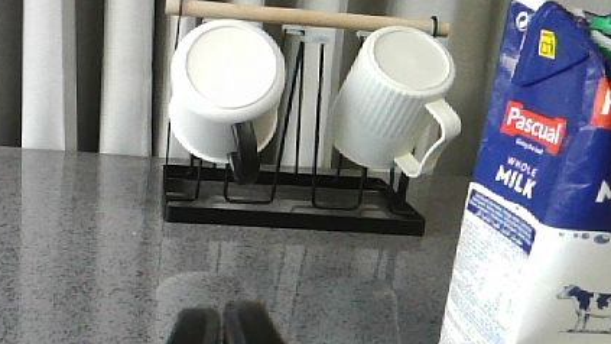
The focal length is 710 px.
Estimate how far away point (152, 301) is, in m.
0.44
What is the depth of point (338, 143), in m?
0.60
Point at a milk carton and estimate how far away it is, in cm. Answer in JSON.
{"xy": [578, 203], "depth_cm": 29.6}
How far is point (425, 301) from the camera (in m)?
0.48
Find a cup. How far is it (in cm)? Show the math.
Location: (402, 72)
Edges: (371, 168), (435, 39)
Size in pixels = √((435 - 371)² + (168 - 39)²) = 144 px
Actual size ≈ 11.5 cm
Depth = focal length × actual size / size in pixels = 710 × 11.5 / 144 = 56.7 cm
